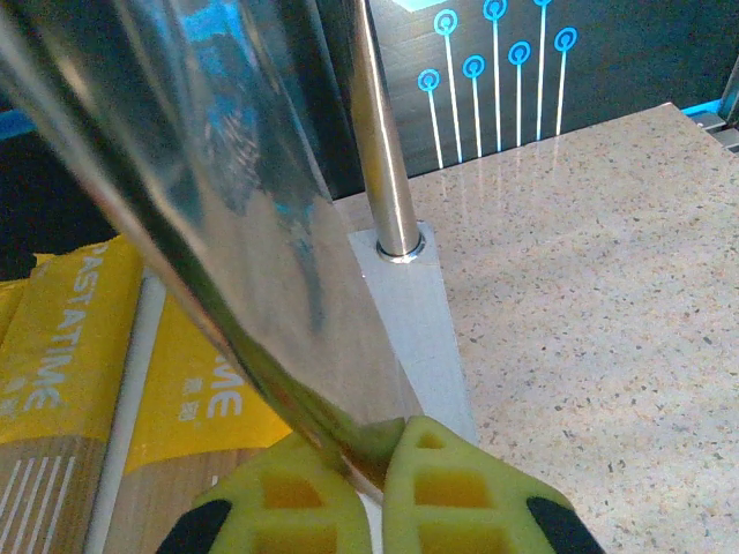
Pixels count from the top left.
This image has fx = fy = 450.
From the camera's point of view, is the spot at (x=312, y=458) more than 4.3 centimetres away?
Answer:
yes
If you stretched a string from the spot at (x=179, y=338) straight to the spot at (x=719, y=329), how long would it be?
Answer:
31.1 centimetres
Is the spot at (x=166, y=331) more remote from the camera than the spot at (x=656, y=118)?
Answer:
no
